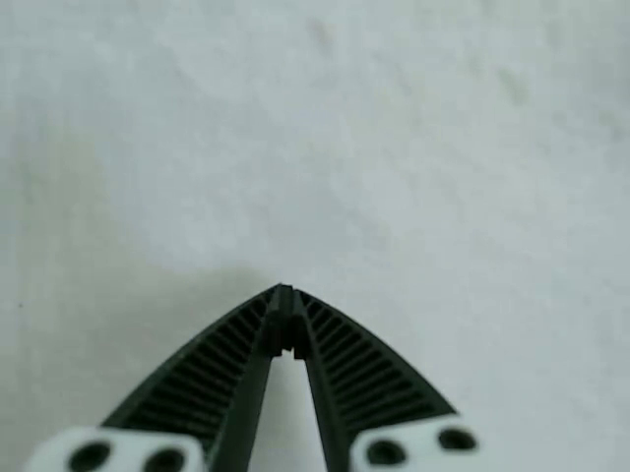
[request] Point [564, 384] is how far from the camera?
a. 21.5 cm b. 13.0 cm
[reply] b
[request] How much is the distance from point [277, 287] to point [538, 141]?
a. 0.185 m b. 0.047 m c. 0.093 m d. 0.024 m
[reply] c
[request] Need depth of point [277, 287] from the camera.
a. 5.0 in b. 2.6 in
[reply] a
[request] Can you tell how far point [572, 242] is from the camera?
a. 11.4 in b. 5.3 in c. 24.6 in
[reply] b
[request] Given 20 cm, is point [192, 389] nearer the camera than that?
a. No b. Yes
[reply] b
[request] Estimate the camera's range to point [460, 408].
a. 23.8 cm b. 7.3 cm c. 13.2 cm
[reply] c
